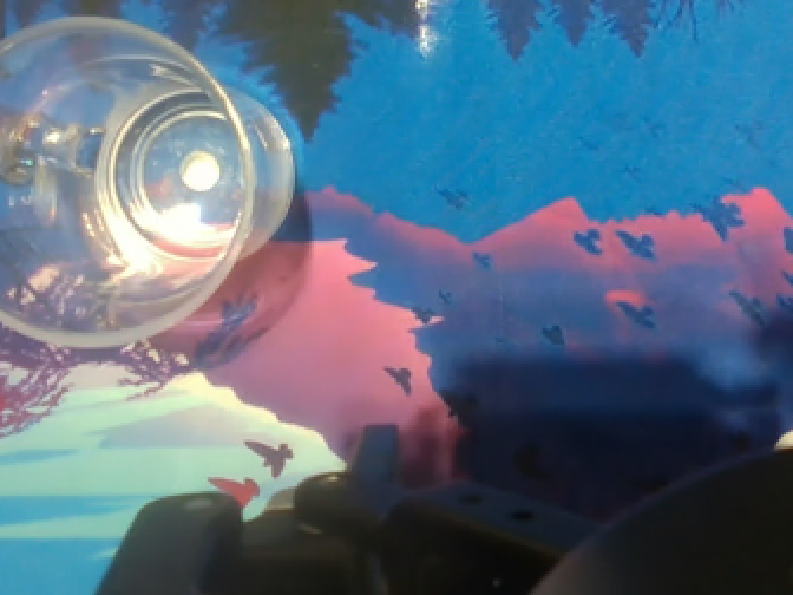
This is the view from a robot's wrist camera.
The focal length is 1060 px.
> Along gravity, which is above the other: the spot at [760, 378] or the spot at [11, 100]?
The spot at [11, 100].
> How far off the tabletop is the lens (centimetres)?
42 centimeters.
